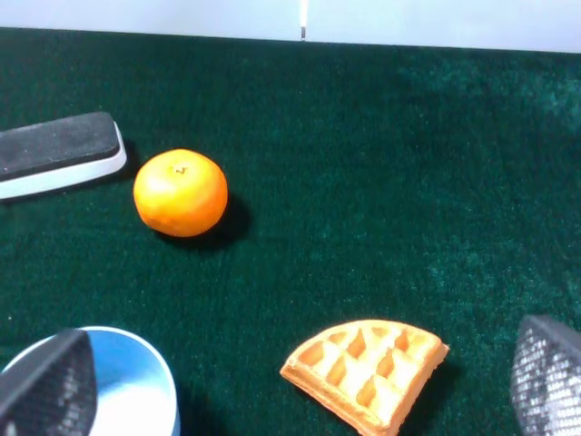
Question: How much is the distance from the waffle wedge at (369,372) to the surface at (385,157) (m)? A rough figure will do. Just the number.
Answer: 0.24

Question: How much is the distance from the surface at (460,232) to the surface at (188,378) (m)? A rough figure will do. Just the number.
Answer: 0.25

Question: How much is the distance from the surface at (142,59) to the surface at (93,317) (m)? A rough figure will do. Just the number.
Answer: 0.33

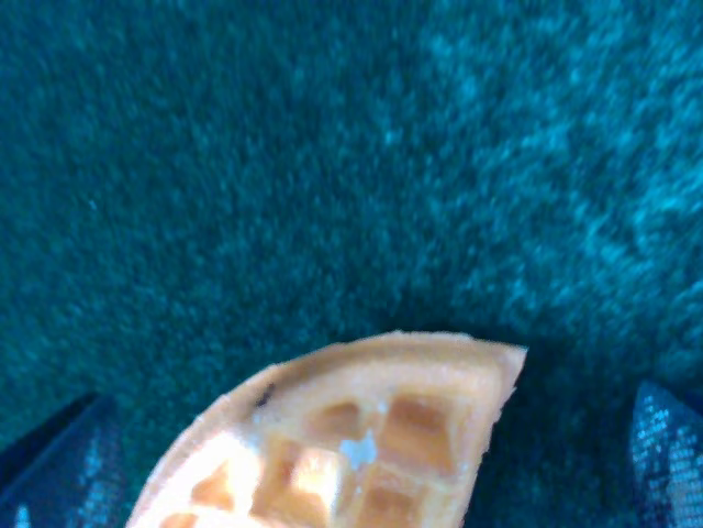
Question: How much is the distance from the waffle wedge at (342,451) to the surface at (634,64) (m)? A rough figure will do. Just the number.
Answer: 0.12

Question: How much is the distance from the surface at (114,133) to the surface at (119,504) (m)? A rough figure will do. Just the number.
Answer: 0.10

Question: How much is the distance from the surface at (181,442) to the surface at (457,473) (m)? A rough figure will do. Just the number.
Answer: 0.07

